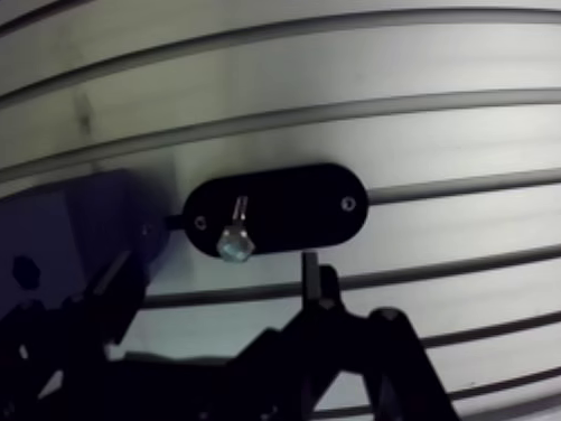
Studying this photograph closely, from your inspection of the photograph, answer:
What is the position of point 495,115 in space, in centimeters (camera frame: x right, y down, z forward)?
(12.3, -5.5, 22.1)

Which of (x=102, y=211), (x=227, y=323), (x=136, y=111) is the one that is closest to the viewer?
(x=102, y=211)

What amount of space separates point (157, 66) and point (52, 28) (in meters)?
0.08

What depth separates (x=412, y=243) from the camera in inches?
9.57

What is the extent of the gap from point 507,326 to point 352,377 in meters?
0.11

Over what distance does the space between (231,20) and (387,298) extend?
0.613 feet

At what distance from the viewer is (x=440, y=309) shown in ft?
0.82

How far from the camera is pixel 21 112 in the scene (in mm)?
243

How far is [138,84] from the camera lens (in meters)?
0.23

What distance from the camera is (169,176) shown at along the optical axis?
0.25 m

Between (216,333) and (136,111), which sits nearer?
(136,111)

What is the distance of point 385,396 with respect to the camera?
0.10 meters

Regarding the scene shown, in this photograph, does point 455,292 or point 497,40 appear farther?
point 455,292

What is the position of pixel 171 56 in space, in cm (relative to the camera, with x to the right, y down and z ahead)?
(-6.4, -9.0, 23.5)

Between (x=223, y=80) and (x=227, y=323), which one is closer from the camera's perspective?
(x=223, y=80)

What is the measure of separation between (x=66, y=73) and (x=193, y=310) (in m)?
0.17

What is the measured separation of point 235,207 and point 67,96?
13.1cm

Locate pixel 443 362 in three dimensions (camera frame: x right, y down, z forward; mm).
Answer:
(109, 101, 260)

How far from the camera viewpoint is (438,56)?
0.22 m

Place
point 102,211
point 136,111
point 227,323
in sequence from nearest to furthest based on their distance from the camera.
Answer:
1. point 102,211
2. point 136,111
3. point 227,323

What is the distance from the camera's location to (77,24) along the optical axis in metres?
0.23

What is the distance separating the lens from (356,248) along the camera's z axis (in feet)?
0.81

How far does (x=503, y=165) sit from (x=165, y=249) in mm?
208
